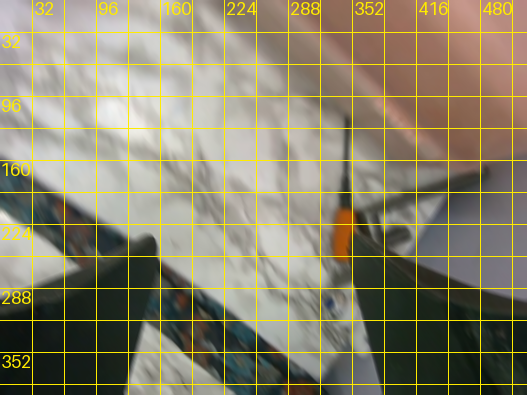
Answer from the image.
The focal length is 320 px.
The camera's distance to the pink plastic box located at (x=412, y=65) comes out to 253 mm.
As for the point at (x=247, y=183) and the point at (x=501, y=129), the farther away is the point at (x=247, y=183).
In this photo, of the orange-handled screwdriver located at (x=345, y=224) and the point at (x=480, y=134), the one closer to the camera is the point at (x=480, y=134).
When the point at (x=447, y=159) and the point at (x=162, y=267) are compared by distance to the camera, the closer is the point at (x=447, y=159).
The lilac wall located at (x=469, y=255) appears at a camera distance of 364 mm.
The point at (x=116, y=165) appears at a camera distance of 370 mm.
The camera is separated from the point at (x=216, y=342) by 384 mm.
